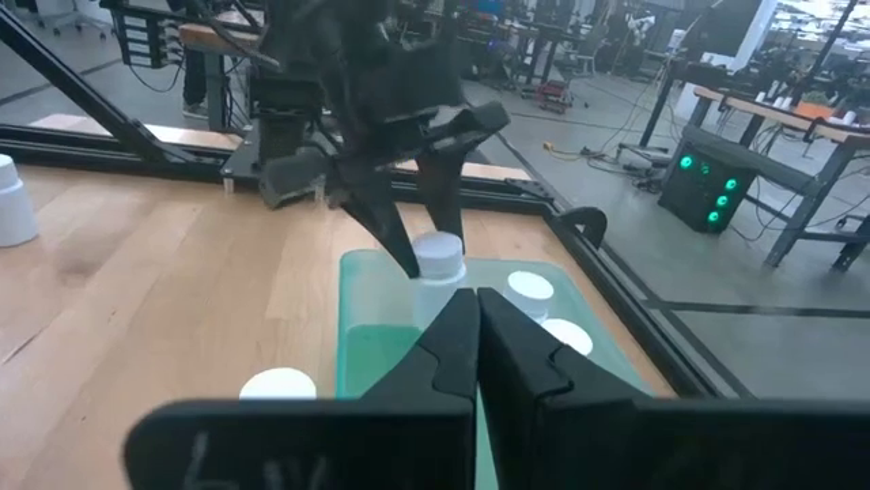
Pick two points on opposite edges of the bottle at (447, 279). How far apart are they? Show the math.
Real span ~ 3.4 cm
Endpoints: (417, 280), (464, 279)
Span in the image = sqrt((464 - 417)**2 + (280 - 279)**2) = 47 px
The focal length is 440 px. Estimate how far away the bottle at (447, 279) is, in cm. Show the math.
Depth = focal length * real span / span in the image = 440 * 3.4 / 47 = 31.8 cm
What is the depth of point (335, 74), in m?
0.292
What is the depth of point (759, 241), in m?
3.019
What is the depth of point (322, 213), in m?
0.514
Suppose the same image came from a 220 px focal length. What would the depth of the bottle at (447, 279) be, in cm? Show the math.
Depth = focal length * real span / span in the image = 220 * 3.4 / 47 = 15.9 cm
